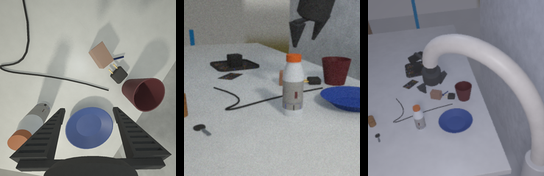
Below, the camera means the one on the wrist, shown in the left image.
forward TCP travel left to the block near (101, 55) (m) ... 0.123
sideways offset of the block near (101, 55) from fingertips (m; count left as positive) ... -0.031
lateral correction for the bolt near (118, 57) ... right
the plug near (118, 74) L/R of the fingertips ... right
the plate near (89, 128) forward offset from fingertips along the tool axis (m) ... 0.071
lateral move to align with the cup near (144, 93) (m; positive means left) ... -0.169
